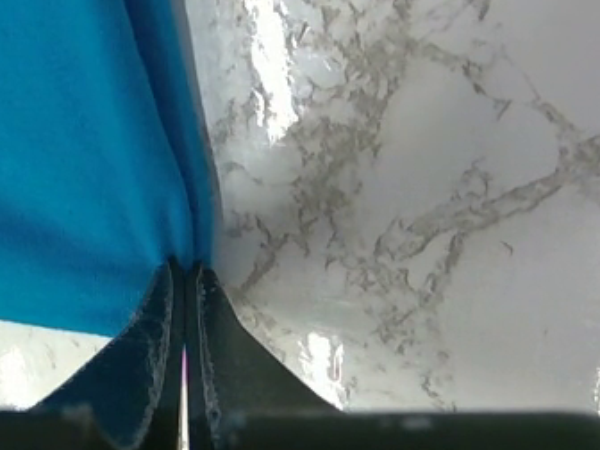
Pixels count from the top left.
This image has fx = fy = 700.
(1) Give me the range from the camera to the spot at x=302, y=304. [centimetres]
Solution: About 14.7 cm.
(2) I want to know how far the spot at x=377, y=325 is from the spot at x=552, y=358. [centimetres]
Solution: About 3.2 cm.
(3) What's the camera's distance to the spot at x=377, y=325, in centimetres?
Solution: About 14.4 cm.
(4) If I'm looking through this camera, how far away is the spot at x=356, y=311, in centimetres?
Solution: About 14.4 cm.
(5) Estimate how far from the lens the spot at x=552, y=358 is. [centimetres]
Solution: About 13.5 cm.
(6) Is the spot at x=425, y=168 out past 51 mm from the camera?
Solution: Yes.
